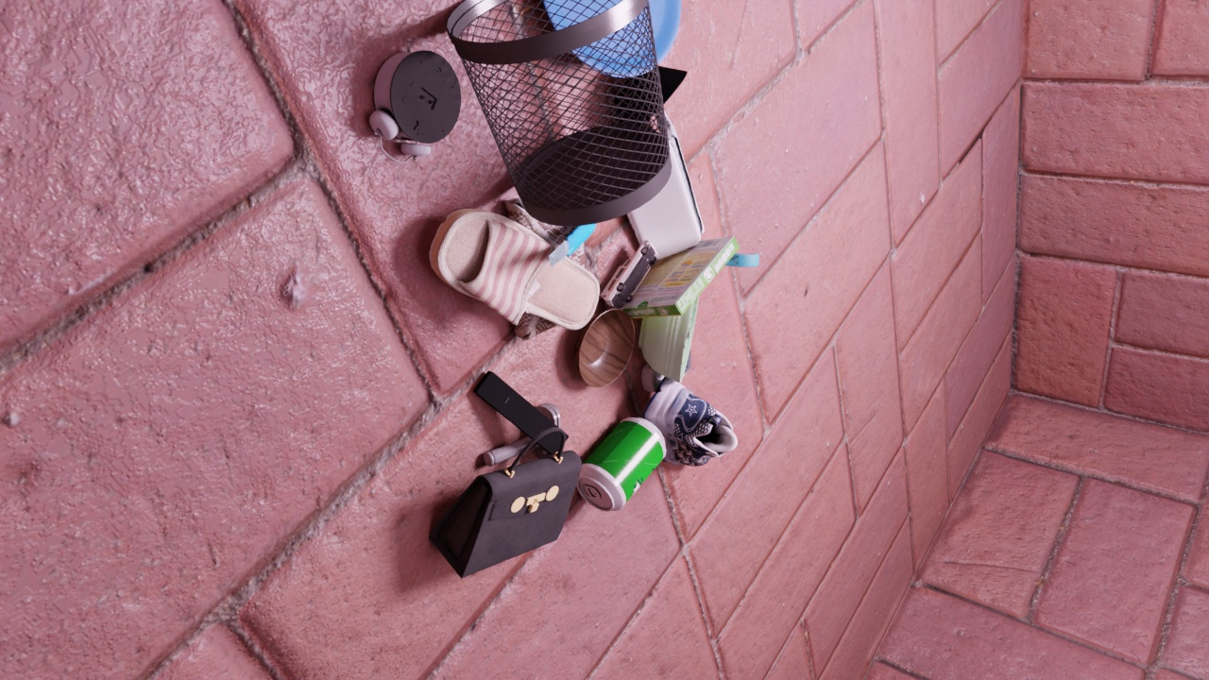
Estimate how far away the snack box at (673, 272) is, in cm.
129.3
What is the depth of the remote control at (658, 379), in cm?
141.9
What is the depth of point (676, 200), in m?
1.22
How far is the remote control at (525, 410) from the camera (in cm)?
113.5
